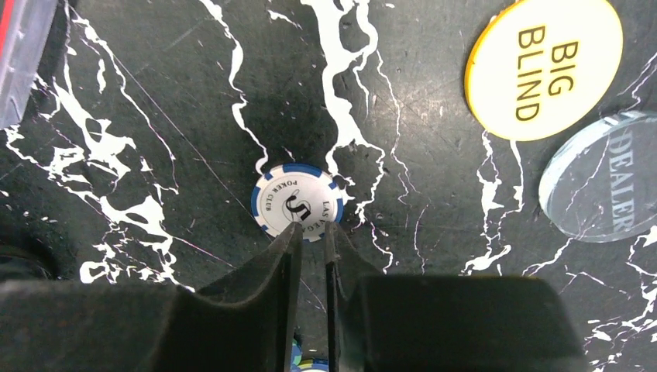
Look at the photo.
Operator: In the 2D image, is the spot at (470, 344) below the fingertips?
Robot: yes
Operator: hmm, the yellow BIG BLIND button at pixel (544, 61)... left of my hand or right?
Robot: right
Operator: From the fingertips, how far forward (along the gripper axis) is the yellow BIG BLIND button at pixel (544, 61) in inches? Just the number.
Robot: 0.9
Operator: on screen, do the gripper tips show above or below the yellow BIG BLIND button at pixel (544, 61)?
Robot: below
